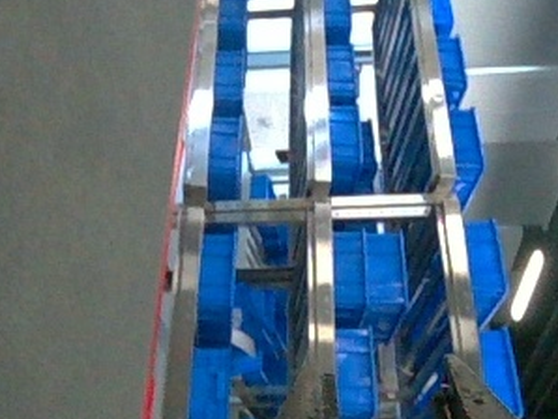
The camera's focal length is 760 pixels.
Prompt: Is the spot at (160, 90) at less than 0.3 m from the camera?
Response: No

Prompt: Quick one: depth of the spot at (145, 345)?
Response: ~63.1 cm

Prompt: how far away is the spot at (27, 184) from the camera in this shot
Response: ~40.7 cm

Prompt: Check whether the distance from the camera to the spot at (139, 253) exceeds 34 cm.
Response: Yes

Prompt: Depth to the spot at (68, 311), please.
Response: ~46.7 cm

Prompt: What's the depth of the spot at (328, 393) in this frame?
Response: ~9.7 cm

